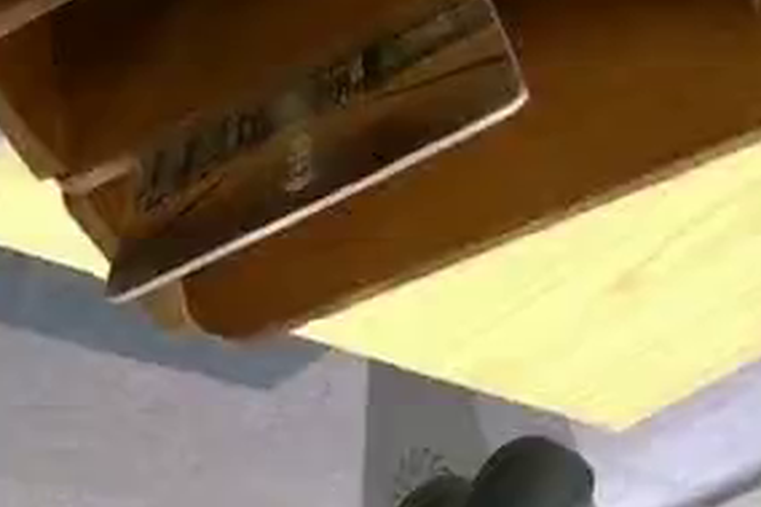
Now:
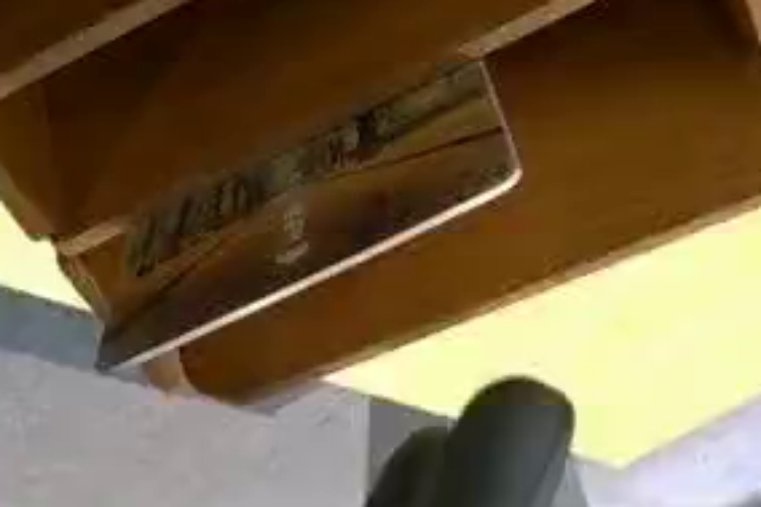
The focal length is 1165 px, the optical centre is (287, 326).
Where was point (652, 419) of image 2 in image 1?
[649, 386]
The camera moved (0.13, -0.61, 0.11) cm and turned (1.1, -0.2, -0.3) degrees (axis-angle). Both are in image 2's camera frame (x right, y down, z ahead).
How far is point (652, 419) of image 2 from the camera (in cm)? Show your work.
In image 1: (649, 386)
Lens distortion: small
Without the rotation = (649, 386) rotated by (-1.1, 0.2, 0.3) degrees = (654, 410)
Parallax in y = 410 − 419 = -9 px, too small to triangulate
Estimated depth ≈ 57.3 cm
